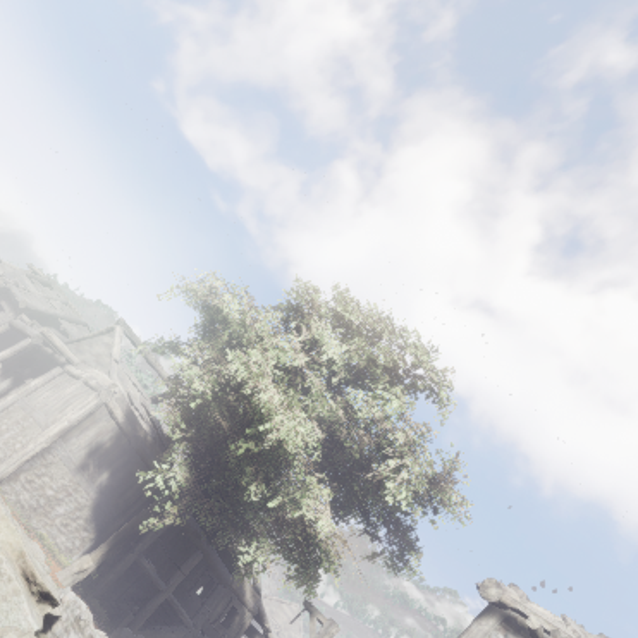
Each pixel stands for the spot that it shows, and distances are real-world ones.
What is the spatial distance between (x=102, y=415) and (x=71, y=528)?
444 centimetres

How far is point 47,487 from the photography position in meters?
20.7

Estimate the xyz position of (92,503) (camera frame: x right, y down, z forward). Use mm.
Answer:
(-9238, 7294, 22083)

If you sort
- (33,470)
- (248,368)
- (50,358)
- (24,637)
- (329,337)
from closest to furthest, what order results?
(24,637) < (248,368) < (329,337) < (33,470) < (50,358)

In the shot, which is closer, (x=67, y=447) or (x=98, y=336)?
(x=67, y=447)

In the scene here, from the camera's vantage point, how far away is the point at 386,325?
20458 mm

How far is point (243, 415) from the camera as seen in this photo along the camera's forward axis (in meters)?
15.5

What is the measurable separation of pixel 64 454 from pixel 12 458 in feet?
6.45

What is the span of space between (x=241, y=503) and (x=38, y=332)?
47.0 ft

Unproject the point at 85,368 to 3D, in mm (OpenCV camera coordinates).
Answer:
(-10794, 2216, 24408)

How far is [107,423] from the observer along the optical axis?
22.1 metres

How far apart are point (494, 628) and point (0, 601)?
11953mm

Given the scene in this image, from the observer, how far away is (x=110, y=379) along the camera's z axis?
22.7 metres

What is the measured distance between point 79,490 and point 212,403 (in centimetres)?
970

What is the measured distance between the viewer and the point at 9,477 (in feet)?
64.4

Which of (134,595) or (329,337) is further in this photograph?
(134,595)

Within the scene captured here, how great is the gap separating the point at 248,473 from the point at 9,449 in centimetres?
1209

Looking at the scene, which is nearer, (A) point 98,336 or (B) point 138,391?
(B) point 138,391

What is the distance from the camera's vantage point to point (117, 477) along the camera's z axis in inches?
895

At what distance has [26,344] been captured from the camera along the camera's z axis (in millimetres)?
23623

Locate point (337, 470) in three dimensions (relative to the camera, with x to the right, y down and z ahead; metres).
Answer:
(0.46, 4.79, 18.83)

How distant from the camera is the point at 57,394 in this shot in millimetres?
22928

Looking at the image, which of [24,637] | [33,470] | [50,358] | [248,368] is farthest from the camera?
[50,358]
